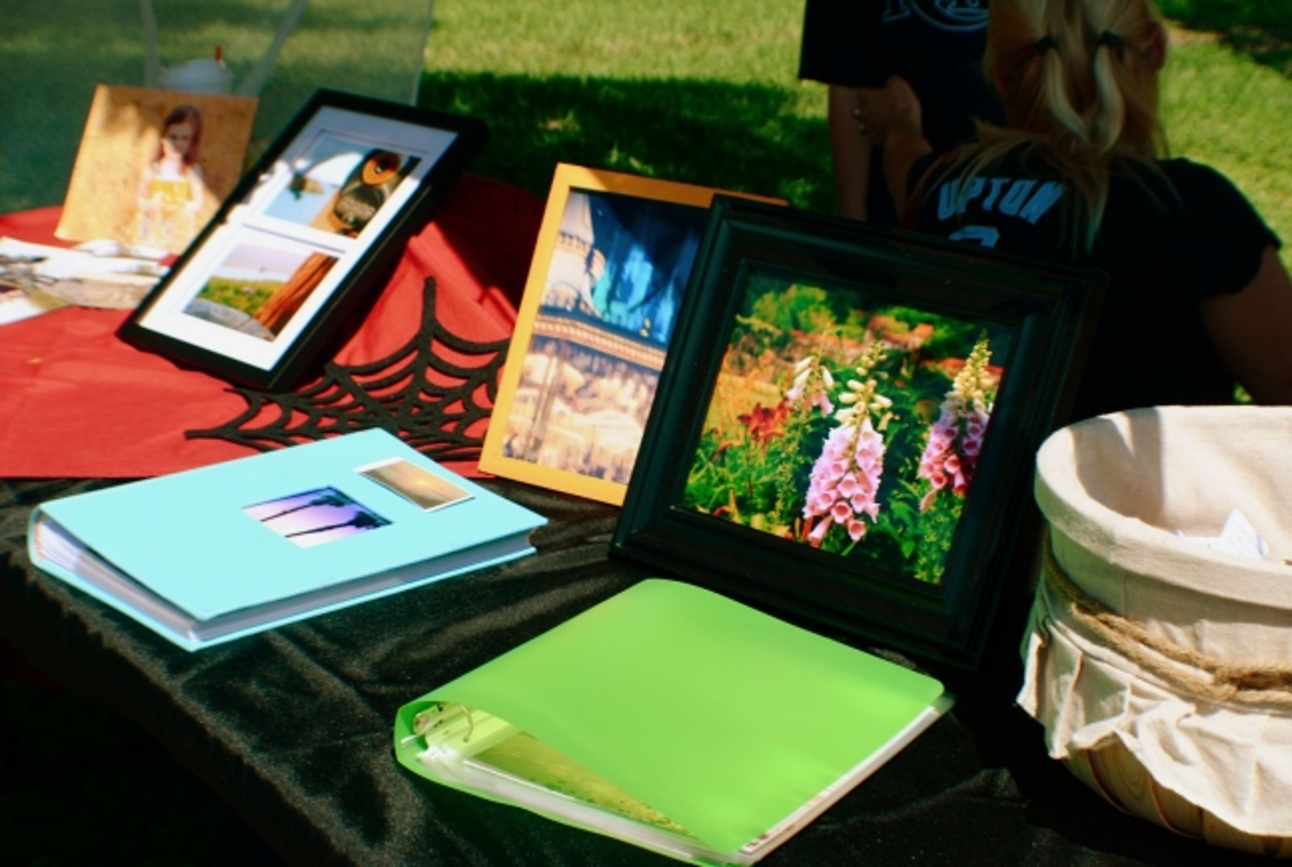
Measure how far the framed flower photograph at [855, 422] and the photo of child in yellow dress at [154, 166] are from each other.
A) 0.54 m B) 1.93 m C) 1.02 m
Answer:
C) 1.02 m
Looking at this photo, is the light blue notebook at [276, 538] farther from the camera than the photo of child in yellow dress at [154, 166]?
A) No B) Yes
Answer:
A) No
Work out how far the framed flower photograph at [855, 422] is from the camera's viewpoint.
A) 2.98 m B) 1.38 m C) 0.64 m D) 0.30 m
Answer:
B) 1.38 m
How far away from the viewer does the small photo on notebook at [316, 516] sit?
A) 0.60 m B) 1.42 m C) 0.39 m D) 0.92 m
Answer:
B) 1.42 m
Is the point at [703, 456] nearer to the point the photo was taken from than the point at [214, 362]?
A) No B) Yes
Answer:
B) Yes
